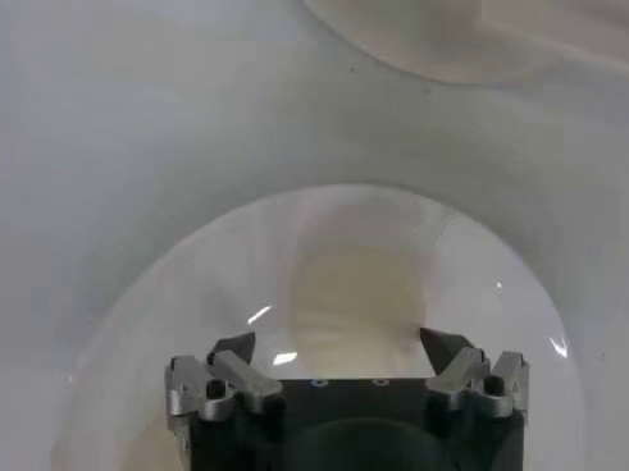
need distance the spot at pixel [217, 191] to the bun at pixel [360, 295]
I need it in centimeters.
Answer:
10.3
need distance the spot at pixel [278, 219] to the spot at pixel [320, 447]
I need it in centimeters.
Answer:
13.0
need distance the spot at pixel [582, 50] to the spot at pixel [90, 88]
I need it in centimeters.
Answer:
31.9
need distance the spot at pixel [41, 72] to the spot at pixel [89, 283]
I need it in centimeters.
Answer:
11.2
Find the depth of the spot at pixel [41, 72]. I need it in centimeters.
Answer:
22.2
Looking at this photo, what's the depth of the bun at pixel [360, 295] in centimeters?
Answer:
25.4
